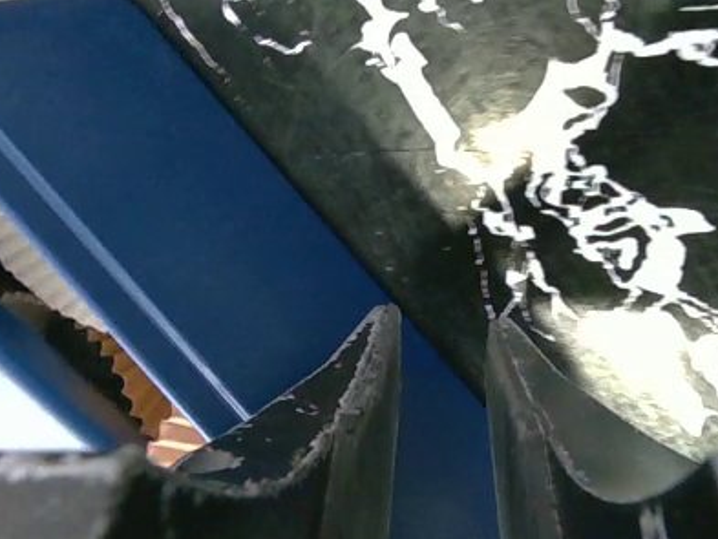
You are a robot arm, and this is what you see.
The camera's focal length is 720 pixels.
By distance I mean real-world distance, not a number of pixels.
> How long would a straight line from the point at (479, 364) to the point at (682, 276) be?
5.4 centimeters
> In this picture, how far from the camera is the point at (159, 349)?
12.9 centimeters
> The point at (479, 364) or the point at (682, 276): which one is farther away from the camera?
The point at (479, 364)
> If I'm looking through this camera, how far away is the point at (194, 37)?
17.0 centimeters
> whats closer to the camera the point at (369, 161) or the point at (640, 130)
The point at (640, 130)
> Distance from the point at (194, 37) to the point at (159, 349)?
7.9 centimeters
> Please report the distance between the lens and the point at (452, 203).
15.4 centimeters
